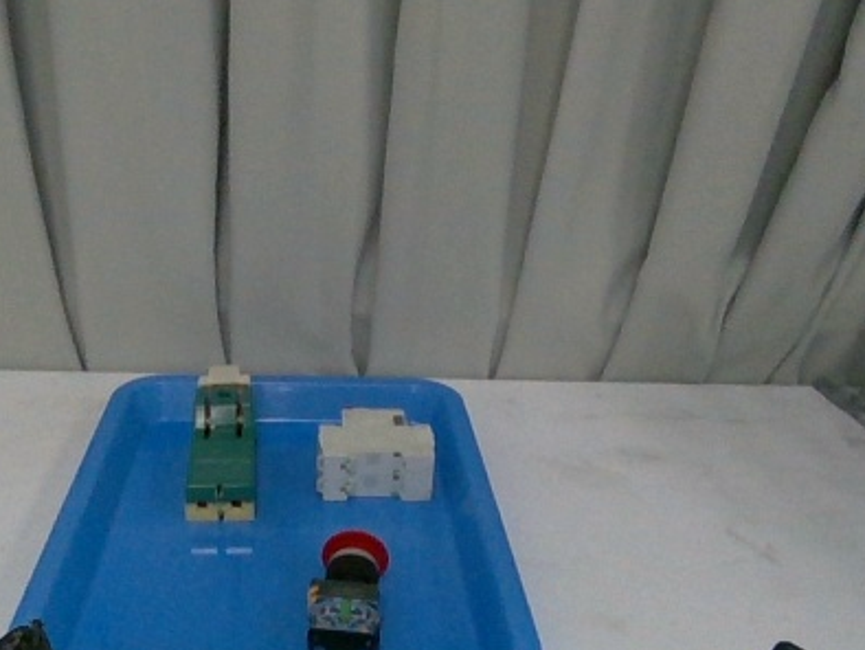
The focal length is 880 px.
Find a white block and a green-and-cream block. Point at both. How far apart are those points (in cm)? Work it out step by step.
White block: at (378, 457), depth ≈ 57.4 cm
Green-and-cream block: at (222, 449), depth ≈ 58.3 cm
Gap across the image ≈ 10.3 cm
Depth gap = 58.3 − 57.4 = 0.9 cm
Straight-line distance = √(gap across the image² + depth gap²) = √(10.3² + 0.9²) = 10.3 cm
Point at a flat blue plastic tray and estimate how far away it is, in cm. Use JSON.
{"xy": [163, 613], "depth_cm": 49.0}
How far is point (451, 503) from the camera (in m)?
0.573
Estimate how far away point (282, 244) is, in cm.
67.1
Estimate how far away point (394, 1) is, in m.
0.577
